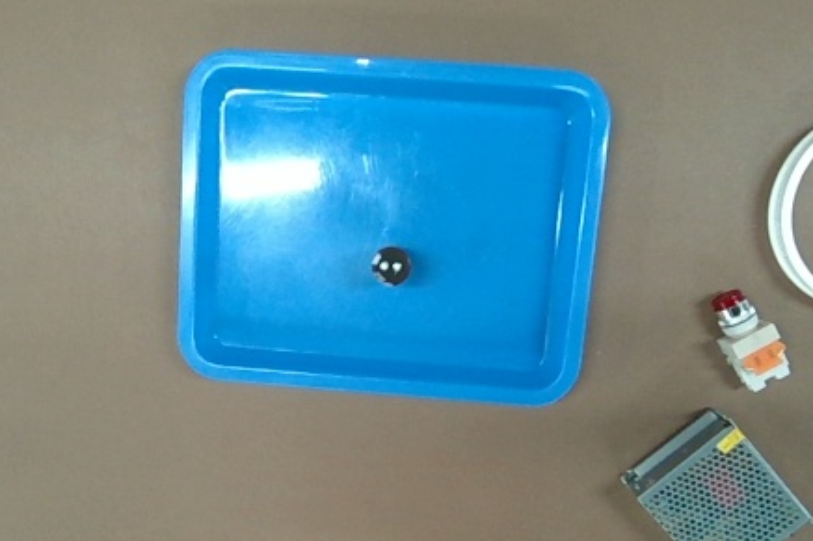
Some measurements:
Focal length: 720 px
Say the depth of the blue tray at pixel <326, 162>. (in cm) about 59.9 centimeters
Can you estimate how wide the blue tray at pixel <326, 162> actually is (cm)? about 33.3 centimeters
